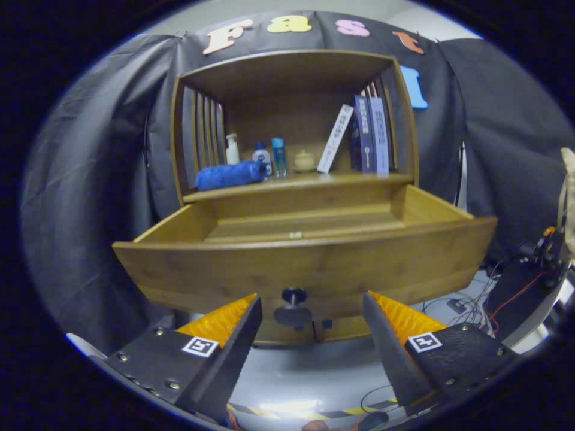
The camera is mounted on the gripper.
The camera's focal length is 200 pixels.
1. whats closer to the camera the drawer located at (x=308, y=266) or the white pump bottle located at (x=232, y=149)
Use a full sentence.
Of the drawer located at (x=308, y=266) and the white pump bottle located at (x=232, y=149), the shallower in depth is the drawer.
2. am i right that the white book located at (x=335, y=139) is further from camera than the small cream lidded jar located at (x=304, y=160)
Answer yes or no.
no
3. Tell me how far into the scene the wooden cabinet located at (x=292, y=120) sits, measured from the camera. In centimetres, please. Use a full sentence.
In this image, the depth of the wooden cabinet located at (x=292, y=120) is roughly 66.2 cm.
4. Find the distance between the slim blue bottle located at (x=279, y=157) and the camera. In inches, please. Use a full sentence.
The slim blue bottle located at (x=279, y=157) appears at a camera distance of 25.1 in.
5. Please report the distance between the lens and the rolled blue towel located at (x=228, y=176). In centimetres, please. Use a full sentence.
The estimated depth of the rolled blue towel located at (x=228, y=176) from the camera is 45.0 cm.
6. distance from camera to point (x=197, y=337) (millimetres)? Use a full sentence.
The camera sees point (x=197, y=337) at a depth of 74 mm.
